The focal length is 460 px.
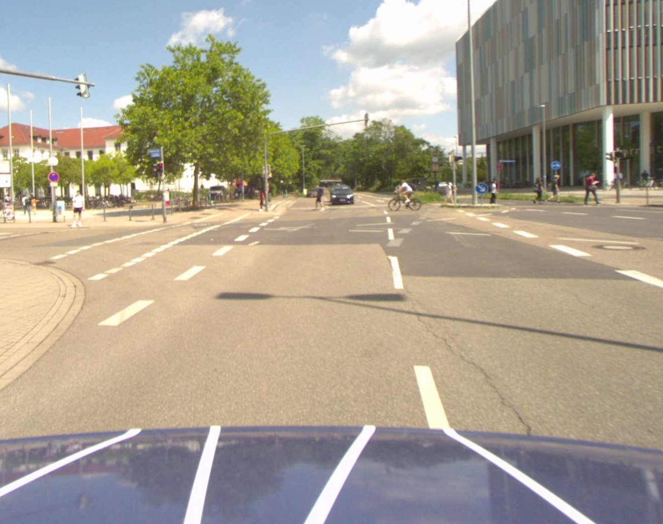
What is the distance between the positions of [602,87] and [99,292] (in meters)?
53.5

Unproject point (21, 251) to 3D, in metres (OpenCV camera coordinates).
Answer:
(-9.67, -0.18, 12.44)

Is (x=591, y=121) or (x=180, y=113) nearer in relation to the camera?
(x=180, y=113)

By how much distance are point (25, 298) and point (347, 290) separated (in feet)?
17.8

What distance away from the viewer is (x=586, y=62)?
168 feet

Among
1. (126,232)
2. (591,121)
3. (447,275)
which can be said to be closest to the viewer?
(447,275)

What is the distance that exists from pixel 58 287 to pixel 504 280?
787cm

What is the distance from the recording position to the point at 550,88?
58.8 m

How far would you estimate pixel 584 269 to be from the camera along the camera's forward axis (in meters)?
9.46

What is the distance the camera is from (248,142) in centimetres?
3455

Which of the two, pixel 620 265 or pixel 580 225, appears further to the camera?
pixel 580 225

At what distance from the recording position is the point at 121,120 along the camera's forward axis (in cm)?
2891

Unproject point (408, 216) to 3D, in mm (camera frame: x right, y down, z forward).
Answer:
(3370, -2319, 24073)

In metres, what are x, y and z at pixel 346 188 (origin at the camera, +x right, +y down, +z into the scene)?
(0.83, -6.38, 40.61)

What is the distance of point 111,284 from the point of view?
8.19m

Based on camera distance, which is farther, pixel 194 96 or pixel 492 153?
pixel 492 153

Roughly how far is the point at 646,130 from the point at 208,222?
2097 inches

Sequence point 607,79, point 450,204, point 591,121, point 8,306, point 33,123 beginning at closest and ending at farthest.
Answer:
point 8,306 < point 450,204 < point 33,123 < point 607,79 < point 591,121

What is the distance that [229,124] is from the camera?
2742 cm

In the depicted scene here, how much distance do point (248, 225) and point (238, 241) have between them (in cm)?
684

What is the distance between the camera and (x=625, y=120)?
6035 centimetres

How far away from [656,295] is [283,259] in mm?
6292

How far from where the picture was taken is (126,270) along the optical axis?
31.4ft
